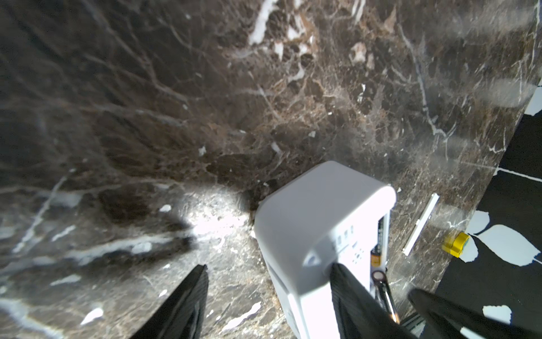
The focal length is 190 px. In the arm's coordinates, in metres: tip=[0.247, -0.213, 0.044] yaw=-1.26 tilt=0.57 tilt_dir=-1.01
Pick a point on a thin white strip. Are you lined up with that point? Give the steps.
Thin white strip: pixel (422, 220)
Going straight down, the gripper lands at: (266, 272)
Gap right in the image: about 0.287 m
Gap up in the image: about -0.089 m (measured parallel to the ground, though from here the point appears above the landing spot)
Image right, in the arm's axes = (cos(yaw), sin(yaw)) = (cos(-1.26), sin(-1.26)) = (0.306, -0.952)
Image up, in the arm's axes = (-sin(yaw), cos(yaw)) = (0.952, 0.306)
Move = gap right * image right + gap up * image up = 0.287 * (0.306, -0.952) + (-0.089) * (0.952, 0.306) = (0.003, -0.300) m
Goal = tip + move = (0.247, -0.213) + (0.003, -0.300) = (0.250, -0.513) m
Length of the move = sqrt(0.003^2 + (-0.300)^2) = 0.300 m
Lined up (within 0.02 m)? 0.300 >= 0.02, so no
